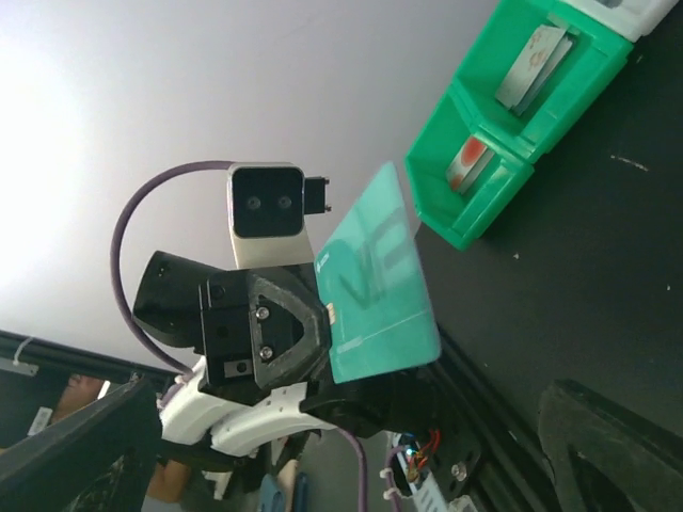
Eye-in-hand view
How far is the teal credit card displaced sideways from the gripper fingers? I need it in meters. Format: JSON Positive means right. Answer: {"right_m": 0.006}
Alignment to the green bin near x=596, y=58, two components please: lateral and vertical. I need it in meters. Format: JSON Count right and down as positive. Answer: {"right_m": 0.211, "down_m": -0.071}
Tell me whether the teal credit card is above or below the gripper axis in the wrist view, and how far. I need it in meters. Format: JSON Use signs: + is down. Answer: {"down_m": -0.011}
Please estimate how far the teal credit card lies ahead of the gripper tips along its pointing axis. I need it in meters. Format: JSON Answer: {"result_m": 0.046}
